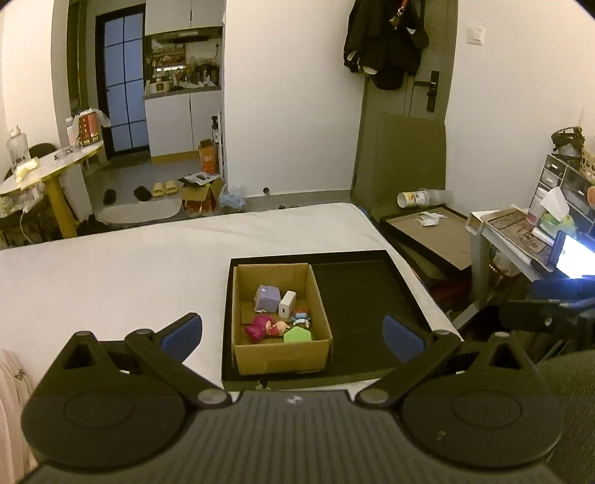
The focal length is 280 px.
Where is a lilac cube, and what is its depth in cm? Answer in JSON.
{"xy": [267, 298], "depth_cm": 54.3}
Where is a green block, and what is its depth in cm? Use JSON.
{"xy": [296, 331], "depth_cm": 45.6}
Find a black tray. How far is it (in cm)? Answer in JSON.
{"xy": [362, 286], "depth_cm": 65.8}
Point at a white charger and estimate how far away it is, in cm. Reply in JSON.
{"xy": [286, 306], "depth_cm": 54.1}
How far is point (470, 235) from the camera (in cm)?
55.9
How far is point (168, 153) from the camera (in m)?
2.63
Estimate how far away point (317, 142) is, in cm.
178.7
